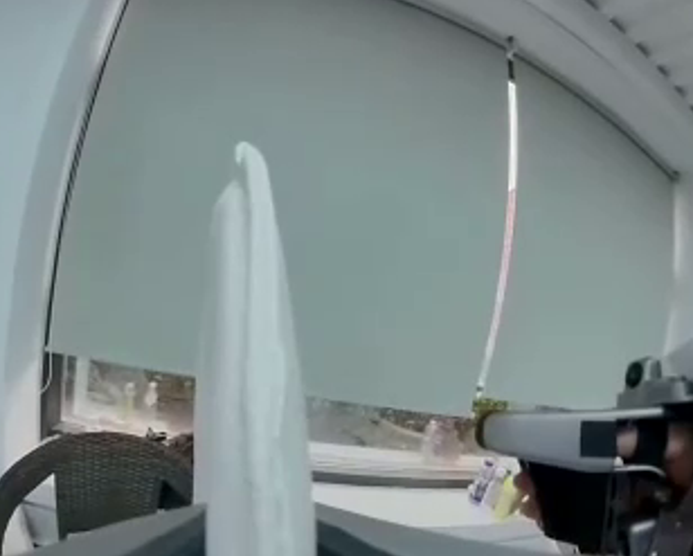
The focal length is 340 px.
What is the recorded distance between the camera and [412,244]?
135.7cm

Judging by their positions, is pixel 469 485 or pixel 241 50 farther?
pixel 469 485

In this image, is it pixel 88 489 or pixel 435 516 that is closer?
pixel 88 489

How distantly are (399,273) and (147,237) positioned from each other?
923mm

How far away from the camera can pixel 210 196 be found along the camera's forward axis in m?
1.118

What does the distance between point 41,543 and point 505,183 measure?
2349 mm

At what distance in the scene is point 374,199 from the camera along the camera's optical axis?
1.317 meters

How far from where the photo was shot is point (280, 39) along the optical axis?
1.252 meters

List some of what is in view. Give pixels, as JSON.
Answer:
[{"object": "cushion", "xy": [259, 444]}]

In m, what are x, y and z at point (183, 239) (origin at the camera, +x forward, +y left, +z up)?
(1.076, 0.544, 0.147)

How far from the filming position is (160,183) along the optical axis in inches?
41.91

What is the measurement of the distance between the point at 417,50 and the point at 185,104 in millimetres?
1012

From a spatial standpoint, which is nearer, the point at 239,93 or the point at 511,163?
the point at 239,93

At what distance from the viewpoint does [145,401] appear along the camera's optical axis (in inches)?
52.31

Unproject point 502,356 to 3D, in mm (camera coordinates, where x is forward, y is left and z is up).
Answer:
(1483, -697, -322)

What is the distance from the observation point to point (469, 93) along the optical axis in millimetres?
1522

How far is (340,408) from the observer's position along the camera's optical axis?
4.853 feet

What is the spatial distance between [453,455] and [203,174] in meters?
1.835
